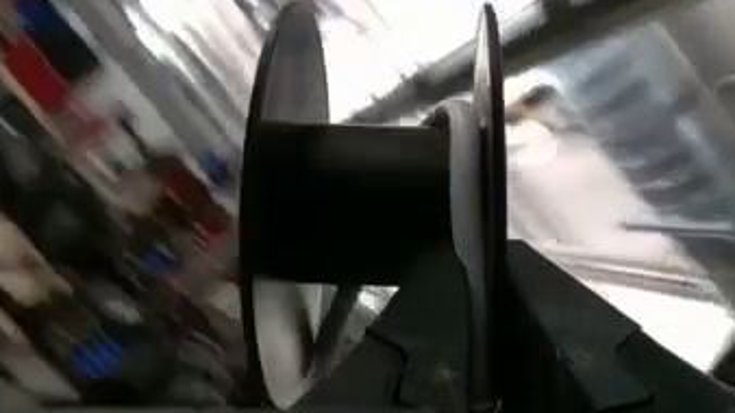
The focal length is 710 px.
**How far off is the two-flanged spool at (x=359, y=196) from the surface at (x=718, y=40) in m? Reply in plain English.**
Close to 2.8 meters.

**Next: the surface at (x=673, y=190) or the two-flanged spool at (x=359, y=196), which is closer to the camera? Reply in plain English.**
The closer one is the two-flanged spool at (x=359, y=196).

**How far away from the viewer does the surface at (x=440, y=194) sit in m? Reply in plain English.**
Roughly 0.1 meters from the viewpoint.

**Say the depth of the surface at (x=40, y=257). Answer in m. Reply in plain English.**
I'd estimate 2.5 meters.

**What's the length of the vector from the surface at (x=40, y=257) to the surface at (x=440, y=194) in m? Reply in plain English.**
I'd say 2.6 meters.

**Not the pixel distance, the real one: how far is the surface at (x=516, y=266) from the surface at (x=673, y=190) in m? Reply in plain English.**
roughly 2.9 meters

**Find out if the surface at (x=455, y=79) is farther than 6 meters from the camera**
no

